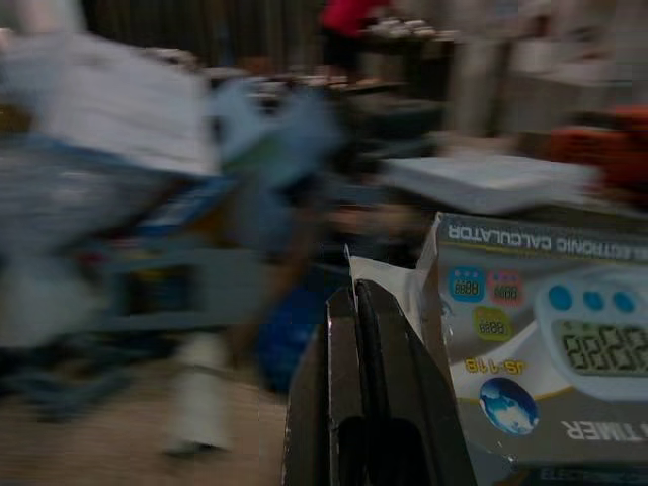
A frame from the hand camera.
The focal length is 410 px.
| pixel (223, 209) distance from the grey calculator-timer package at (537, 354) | 185 mm. |
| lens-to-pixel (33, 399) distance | 208 mm. |
